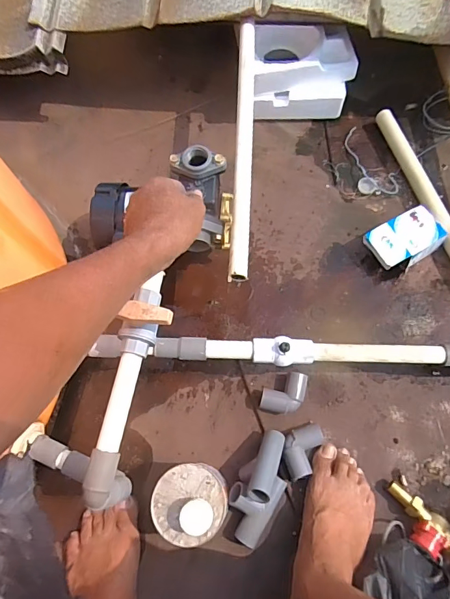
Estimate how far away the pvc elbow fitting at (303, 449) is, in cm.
63.3
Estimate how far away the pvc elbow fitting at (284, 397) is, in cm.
66.4
